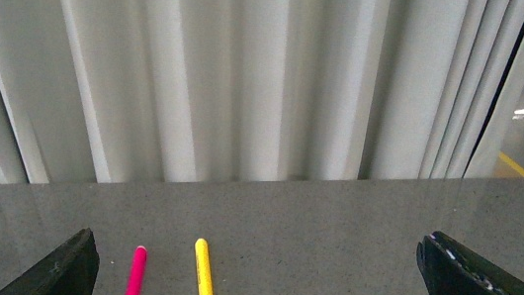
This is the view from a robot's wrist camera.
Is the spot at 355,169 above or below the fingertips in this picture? above
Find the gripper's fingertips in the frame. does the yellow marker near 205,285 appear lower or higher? lower
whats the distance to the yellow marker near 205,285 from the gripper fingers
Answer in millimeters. 375 mm
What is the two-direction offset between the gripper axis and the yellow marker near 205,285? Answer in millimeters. 26 mm to the left / 287 mm down
